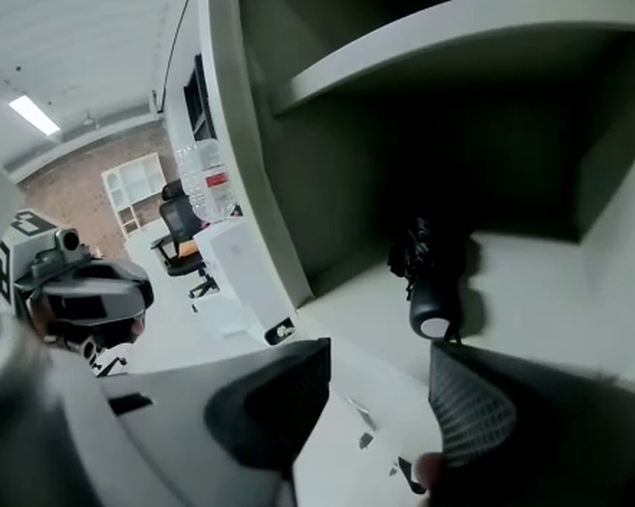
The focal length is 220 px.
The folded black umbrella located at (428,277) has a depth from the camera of 6 in.
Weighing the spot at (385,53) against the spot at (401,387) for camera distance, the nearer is the spot at (385,53).
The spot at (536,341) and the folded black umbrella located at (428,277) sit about 4 in from each other.
